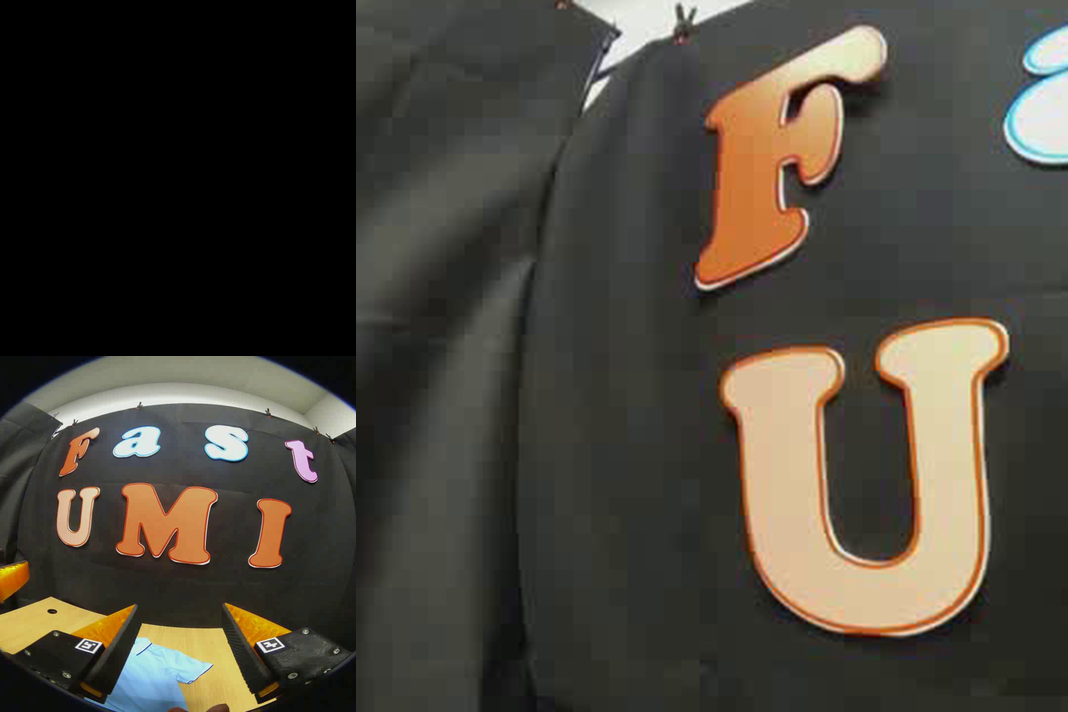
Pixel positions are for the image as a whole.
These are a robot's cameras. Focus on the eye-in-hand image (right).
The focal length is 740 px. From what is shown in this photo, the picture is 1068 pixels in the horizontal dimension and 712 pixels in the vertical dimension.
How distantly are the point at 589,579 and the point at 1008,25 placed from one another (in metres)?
0.860

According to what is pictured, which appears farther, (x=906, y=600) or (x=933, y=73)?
(x=933, y=73)

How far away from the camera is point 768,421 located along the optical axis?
29.09 inches

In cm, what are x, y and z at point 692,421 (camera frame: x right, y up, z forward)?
(-2.2, -7.8, 80.4)

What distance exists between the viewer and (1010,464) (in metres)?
0.584

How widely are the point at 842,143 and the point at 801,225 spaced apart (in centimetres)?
11.6

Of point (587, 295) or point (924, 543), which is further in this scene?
point (587, 295)

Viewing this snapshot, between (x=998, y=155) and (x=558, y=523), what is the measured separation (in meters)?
0.681

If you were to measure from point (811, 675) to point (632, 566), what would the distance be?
0.254m

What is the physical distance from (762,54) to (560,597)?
816 mm

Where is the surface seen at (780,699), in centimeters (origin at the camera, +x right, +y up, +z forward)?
(4.1, -38.5, 66.9)

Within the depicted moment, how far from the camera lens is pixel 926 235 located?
69.7 cm

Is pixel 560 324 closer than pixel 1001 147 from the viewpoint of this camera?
No

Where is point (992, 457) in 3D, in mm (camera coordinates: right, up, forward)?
(247, -102, 595)

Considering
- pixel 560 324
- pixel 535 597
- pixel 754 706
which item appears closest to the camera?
pixel 754 706

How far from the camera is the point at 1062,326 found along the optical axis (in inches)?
23.22

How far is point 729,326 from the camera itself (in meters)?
0.807

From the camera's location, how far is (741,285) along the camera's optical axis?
2.670ft

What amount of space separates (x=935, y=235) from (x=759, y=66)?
460mm

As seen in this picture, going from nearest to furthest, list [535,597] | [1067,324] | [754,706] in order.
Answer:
[1067,324], [754,706], [535,597]

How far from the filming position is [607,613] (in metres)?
0.807

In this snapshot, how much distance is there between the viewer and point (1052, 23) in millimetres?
714

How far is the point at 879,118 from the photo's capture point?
782mm
